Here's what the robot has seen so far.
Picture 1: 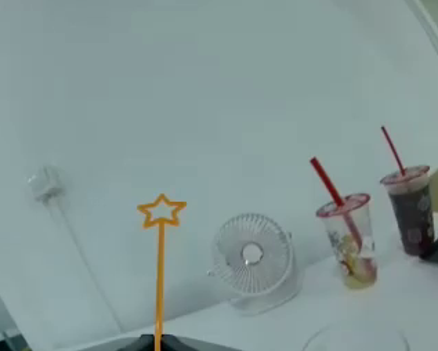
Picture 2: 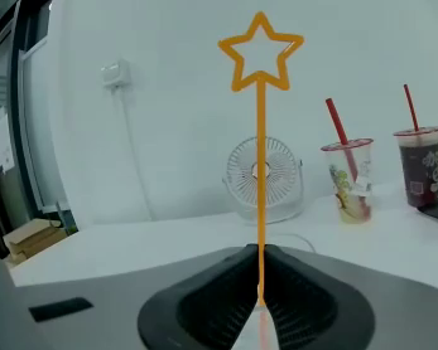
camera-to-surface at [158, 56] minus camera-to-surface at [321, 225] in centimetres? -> 23.4 cm.
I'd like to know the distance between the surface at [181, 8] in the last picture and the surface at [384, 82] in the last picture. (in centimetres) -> 71.9 cm.
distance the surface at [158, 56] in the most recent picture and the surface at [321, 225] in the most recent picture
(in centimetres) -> 65.5 cm.
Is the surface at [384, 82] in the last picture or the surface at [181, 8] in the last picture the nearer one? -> The surface at [384, 82] in the last picture.
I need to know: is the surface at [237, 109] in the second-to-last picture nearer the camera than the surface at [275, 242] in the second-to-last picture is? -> No.
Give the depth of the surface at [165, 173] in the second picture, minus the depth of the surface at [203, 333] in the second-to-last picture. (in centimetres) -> 29.0 cm.
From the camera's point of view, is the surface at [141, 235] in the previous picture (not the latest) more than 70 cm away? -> No.
